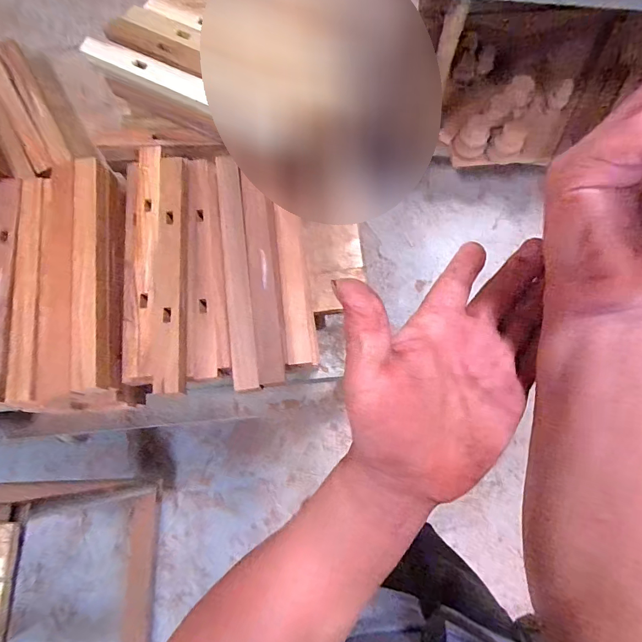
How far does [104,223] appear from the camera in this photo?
548 millimetres

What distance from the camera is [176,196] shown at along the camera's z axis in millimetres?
545

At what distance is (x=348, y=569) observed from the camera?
0.744 ft

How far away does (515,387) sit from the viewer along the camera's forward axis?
0.230 metres

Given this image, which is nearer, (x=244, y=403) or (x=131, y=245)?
(x=131, y=245)

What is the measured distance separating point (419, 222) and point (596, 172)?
4.502ft

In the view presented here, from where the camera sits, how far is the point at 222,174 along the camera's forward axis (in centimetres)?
54.9

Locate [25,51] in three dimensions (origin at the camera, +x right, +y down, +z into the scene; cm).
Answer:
(-58.0, -52.9, 78.4)

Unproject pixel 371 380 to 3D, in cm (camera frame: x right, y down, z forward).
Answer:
(2.5, 3.0, 20.0)

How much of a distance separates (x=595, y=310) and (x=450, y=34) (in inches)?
44.27

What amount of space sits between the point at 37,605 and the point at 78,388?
109.2cm

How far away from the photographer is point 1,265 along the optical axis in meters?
0.542

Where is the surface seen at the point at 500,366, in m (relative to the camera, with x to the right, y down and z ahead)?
(0.102, 0.026, 0.228)

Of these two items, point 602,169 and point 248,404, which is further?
point 248,404

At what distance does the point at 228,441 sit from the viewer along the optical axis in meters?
1.266

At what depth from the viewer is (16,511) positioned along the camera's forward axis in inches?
22.39

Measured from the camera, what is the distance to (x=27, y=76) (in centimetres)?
74.6

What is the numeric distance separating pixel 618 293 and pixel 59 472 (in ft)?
4.893

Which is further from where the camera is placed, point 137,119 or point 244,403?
point 244,403

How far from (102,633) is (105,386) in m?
1.104

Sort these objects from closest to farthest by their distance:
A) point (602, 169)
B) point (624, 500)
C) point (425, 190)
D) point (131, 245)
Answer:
point (602, 169)
point (624, 500)
point (131, 245)
point (425, 190)

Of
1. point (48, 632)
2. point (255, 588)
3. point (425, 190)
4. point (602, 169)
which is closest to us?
point (602, 169)

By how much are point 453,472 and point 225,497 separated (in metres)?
1.153
